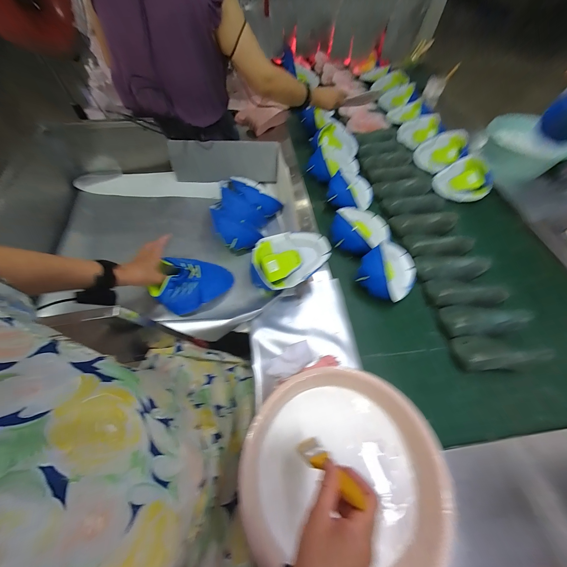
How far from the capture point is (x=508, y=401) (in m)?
0.57

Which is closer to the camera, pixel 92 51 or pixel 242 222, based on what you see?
pixel 242 222

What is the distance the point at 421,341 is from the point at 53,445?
71.9 cm

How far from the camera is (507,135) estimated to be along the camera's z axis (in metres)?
1.07

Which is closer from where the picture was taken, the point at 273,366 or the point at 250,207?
the point at 273,366

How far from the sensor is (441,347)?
2.107 ft

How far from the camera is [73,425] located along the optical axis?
0.20 meters

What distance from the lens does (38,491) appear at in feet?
0.52

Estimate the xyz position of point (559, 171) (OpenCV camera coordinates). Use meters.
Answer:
(1.129, -0.457, 0.991)

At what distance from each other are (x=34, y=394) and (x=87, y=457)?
0.215 ft

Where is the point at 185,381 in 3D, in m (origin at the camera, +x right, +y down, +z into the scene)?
(-0.201, 0.201, 0.499)

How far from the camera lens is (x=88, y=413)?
214mm

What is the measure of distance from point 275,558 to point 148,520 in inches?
9.70

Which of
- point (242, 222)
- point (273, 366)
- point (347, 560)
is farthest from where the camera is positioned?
point (242, 222)

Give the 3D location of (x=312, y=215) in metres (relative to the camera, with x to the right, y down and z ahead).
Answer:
(0.113, -0.264, 0.944)

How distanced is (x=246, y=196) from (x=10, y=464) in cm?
68.7

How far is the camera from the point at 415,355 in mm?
625

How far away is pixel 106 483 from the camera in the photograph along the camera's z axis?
0.640ft

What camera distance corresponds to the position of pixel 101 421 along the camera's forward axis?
0.720 feet

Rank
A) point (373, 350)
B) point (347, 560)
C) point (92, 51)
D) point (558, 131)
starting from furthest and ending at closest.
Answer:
point (92, 51) > point (558, 131) > point (373, 350) > point (347, 560)

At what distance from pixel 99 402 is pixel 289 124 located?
1.34 m

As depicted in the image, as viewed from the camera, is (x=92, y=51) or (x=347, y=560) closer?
(x=347, y=560)

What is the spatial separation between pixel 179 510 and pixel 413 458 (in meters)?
0.35
